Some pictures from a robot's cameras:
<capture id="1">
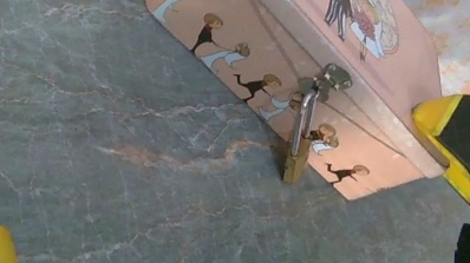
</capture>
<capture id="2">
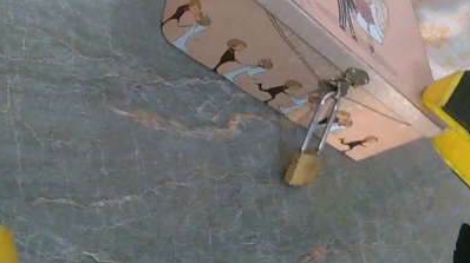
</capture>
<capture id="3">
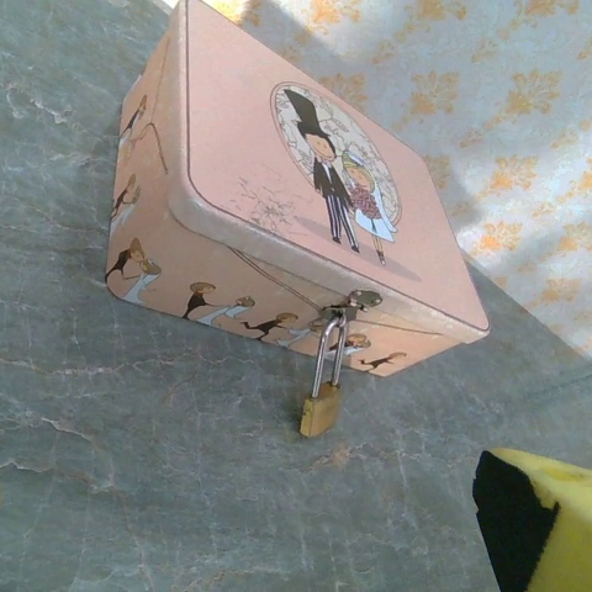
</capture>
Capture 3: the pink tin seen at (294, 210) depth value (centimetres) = 24.5
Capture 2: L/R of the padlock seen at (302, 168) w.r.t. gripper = right
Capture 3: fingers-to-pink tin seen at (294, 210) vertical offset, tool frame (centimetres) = up by 0.5
